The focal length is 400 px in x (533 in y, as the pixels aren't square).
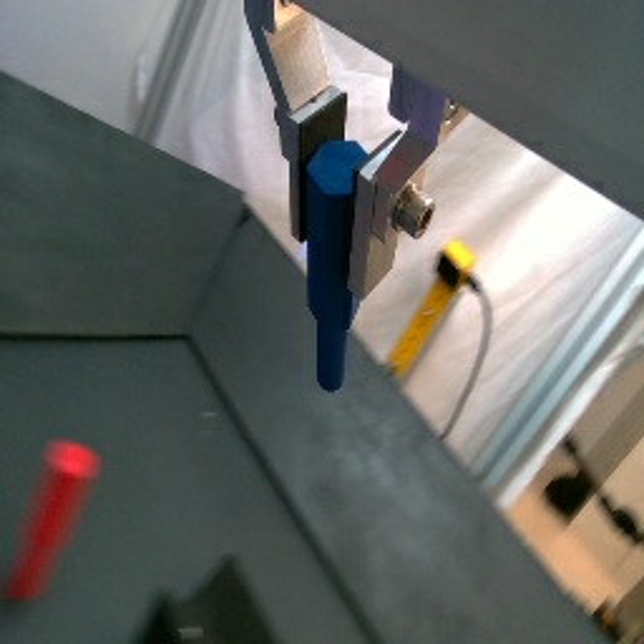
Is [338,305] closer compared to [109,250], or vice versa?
[338,305]

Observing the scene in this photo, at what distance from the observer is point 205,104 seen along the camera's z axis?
84.5cm

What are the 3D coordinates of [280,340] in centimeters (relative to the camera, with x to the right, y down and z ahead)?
(-5.2, 1.9, 60.8)

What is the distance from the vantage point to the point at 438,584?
1.540ft

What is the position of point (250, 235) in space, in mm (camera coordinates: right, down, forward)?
(-113, -119, 698)

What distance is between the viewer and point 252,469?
1.695 ft

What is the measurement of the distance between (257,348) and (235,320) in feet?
0.177

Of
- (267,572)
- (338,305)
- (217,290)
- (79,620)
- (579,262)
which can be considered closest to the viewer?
(338,305)

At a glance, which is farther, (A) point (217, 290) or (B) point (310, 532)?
(A) point (217, 290)

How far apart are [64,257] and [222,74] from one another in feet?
1.678

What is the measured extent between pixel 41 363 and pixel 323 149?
1.395ft

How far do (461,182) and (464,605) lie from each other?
0.457 metres

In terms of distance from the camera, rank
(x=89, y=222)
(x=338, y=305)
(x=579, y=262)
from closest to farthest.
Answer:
(x=338, y=305) → (x=89, y=222) → (x=579, y=262)

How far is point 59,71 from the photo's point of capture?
0.842m

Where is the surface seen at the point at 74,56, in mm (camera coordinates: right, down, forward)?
(-523, -438, 848)

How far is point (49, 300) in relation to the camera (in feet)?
1.442

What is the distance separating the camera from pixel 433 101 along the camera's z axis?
0.087 meters

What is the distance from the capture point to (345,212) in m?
0.119

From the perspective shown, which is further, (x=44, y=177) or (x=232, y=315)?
(x=232, y=315)

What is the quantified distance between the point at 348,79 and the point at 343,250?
0.749m

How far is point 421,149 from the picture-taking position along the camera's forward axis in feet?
0.308

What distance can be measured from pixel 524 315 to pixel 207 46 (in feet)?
2.491

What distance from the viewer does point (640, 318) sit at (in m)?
0.491
